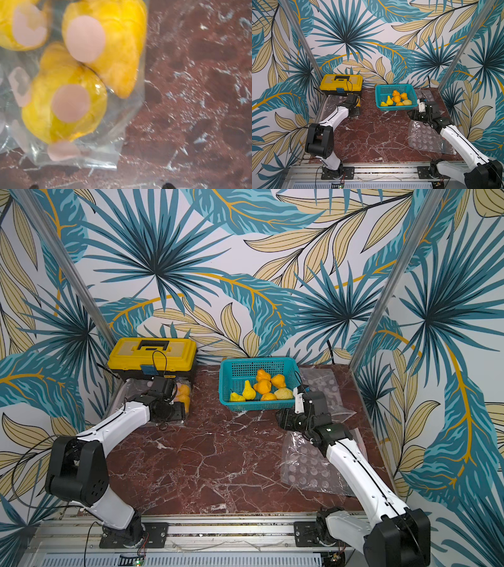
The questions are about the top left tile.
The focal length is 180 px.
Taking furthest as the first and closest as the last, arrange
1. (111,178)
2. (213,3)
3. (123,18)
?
(213,3), (111,178), (123,18)

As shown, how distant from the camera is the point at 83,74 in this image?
11.7cm

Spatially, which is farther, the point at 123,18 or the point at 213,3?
the point at 213,3

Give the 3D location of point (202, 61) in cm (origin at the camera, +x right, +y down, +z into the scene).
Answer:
(8.0, -3.4, 20.4)

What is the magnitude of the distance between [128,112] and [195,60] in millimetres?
90

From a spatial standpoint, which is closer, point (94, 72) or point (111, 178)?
point (94, 72)

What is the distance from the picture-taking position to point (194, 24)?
0.662 ft

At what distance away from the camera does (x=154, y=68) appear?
19.3 centimetres

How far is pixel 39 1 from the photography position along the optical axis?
103mm

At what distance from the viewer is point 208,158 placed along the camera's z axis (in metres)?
0.205

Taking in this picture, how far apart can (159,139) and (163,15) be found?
0.404ft

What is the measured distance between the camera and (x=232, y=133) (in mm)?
210

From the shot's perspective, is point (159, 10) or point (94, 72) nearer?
point (94, 72)

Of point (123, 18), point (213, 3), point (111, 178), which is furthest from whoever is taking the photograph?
point (213, 3)

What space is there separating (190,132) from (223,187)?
0.066 m

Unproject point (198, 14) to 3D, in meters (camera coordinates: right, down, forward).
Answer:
(0.076, -0.081, 0.203)

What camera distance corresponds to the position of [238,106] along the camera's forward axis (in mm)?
211

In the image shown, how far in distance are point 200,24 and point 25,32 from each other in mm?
176

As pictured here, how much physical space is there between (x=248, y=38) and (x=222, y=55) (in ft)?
0.115

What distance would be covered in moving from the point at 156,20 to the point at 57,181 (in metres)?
0.188

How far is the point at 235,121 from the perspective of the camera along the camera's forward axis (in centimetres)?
21.1

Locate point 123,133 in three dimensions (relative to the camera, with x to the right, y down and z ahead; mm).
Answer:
(-4, 38, 187)

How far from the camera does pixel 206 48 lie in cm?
20.4
